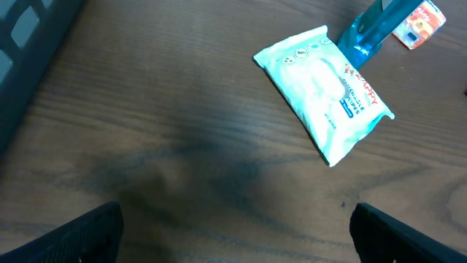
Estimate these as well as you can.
How far does the TCP still need to travel forward to reach the level of the orange foil packet near (424,22), in millimeters? No need to be exact. Answer in JSON.
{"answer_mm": 258}
How far does the TCP still need to travel forward to reach the level of the bottle near (362,39), in millimeters? No need to be exact. Answer in JSON.
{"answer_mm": 192}
Up or down in my own frame, to aim at the orange foil packet near (424,22)? Answer in JSON.
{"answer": "up"}
Gripper vs the bottle near (362,39) in the camera picture: move up or move down to point straight at it? Answer in JSON.
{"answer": "up"}
